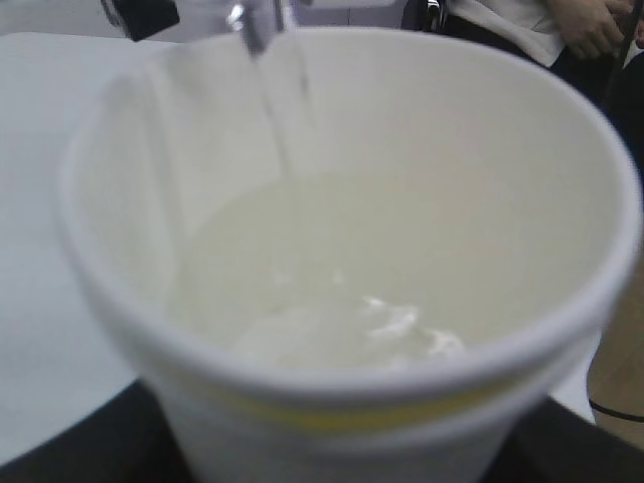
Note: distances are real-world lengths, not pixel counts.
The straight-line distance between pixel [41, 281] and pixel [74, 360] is 0.068 m.
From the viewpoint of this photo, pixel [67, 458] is 0.066 m away.
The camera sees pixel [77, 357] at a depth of 0.252 m.
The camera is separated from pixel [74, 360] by 0.250 m.
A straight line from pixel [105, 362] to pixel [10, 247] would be 0.122 m long.
